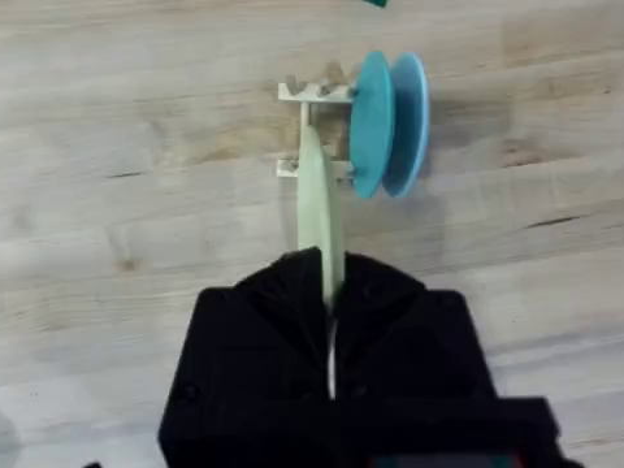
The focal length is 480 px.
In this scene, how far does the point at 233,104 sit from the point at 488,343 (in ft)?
1.100

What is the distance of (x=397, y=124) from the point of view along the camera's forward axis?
0.371 meters

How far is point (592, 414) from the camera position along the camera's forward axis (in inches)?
18.53

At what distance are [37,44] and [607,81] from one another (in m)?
0.526

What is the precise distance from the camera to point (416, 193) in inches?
17.63

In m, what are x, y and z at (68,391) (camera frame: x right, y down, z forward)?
(-0.236, 0.153, 0.470)

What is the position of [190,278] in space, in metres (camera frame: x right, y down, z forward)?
(-0.116, 0.043, 0.457)

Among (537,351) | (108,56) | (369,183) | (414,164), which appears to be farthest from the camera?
(537,351)

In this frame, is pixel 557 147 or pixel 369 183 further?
pixel 557 147

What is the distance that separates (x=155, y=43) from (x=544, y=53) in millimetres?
358

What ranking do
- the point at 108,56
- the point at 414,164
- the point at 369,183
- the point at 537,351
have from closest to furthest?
the point at 414,164 < the point at 369,183 < the point at 108,56 < the point at 537,351

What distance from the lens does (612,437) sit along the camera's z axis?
473 millimetres

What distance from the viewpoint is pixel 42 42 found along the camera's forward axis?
43.5 centimetres

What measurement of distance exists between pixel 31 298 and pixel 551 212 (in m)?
0.503

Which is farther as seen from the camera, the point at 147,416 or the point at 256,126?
the point at 147,416

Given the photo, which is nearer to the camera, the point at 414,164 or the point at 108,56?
the point at 414,164

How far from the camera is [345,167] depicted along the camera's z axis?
424 millimetres

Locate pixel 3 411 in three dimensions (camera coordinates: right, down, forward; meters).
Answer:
(-0.299, 0.172, 0.472)

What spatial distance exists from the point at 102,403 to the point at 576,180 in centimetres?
50.6

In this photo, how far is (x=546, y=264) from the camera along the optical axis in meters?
0.454

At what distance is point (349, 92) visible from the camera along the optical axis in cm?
41.4

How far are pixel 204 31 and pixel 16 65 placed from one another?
6.85 inches

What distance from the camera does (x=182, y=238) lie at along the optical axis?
1.488 feet
